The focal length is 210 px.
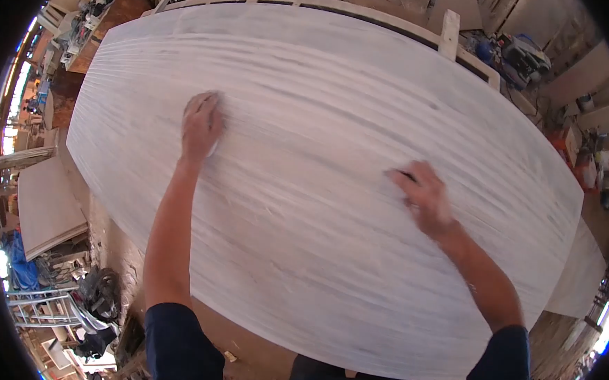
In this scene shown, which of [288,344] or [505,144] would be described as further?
[288,344]

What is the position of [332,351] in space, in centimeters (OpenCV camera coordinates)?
(5.8, 36.3, 37.7)

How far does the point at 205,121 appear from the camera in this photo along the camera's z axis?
35.1 centimetres

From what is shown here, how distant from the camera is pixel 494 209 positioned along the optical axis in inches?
11.59

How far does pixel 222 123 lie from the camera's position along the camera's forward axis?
15.10 inches

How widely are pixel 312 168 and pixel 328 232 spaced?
113 millimetres

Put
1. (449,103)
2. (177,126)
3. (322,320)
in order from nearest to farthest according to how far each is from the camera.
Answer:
1. (449,103)
2. (322,320)
3. (177,126)

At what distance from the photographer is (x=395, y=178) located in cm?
30.9

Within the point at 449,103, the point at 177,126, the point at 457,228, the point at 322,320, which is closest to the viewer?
the point at 457,228

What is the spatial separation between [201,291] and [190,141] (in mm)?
337

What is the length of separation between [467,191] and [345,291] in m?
0.30

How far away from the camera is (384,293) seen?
350 mm

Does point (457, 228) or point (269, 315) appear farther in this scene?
point (269, 315)

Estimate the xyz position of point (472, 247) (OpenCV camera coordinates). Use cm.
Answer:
(26.1, 9.1, 24.8)

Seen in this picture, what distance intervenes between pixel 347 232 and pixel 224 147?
0.906 ft

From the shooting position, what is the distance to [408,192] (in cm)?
28.7

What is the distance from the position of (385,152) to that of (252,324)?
1.490ft

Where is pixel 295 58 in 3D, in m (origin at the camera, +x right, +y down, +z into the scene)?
(-0.021, -0.254, 0.357)

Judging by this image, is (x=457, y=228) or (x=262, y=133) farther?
(x=262, y=133)

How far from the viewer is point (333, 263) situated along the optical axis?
0.36 m

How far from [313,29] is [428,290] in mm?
575

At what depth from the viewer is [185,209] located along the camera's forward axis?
1.021 feet

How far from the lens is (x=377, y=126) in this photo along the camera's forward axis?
339 millimetres
